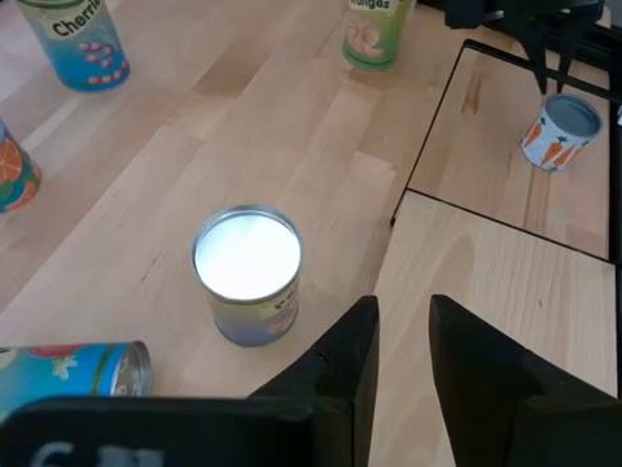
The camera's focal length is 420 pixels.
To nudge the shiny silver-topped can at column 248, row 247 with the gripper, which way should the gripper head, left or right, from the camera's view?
left
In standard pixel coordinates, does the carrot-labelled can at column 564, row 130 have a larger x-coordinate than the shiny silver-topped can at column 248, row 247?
yes
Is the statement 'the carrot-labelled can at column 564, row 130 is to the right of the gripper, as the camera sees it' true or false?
true
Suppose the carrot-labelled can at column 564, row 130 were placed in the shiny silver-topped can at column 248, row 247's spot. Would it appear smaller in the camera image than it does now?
no
